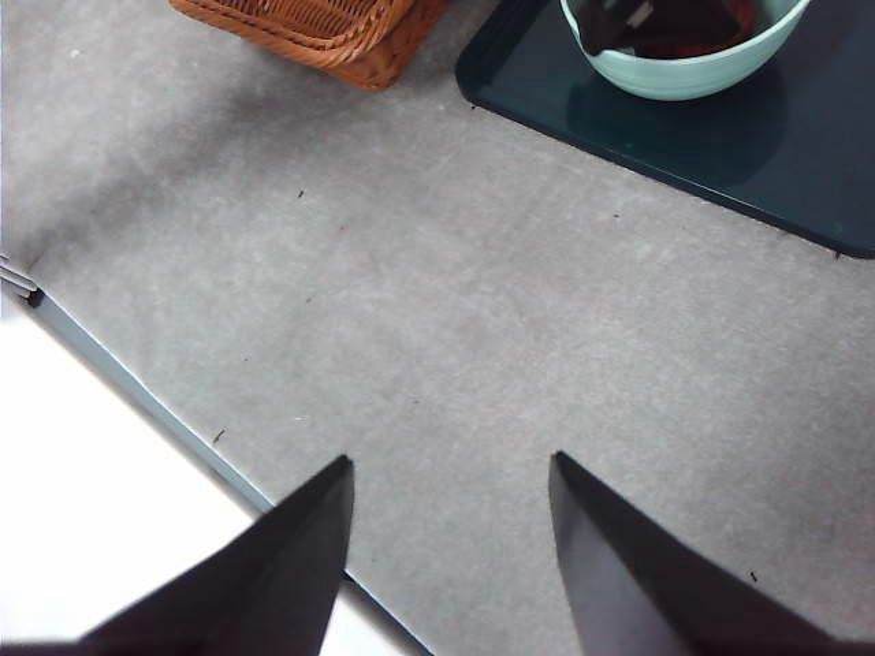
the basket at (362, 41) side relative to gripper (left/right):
Left
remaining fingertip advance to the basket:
27.2 centimeters
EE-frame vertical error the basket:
9.5 centimeters up
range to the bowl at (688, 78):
28.9 centimeters
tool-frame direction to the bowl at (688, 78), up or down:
Up
